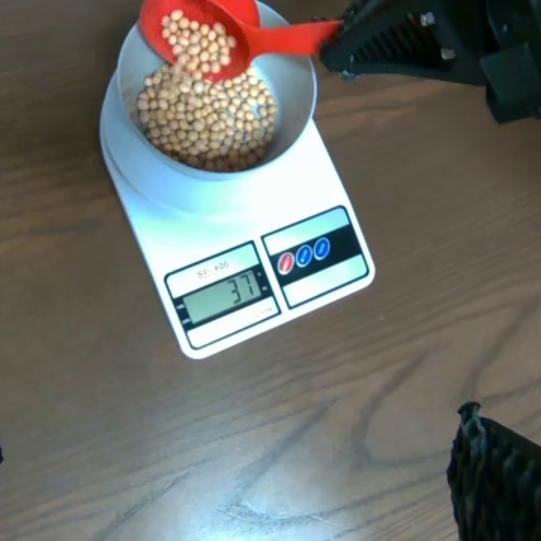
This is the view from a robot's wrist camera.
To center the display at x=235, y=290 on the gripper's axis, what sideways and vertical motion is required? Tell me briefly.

You'd move 0.5 centimeters right and 9.0 centimeters down.

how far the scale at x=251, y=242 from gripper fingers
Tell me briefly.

I estimate 25.4 centimeters.

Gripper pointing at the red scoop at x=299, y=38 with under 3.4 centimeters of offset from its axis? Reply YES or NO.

NO

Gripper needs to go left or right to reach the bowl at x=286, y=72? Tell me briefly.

Hmm, right.

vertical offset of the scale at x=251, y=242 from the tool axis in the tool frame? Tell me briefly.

Move 6.1 centimeters down.

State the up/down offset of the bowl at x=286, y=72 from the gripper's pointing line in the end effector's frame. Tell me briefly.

4.8 centimeters up.

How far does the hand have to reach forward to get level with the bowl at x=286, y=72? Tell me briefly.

27.4 centimeters.

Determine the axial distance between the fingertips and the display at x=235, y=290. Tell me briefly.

Still 22.8 centimeters.

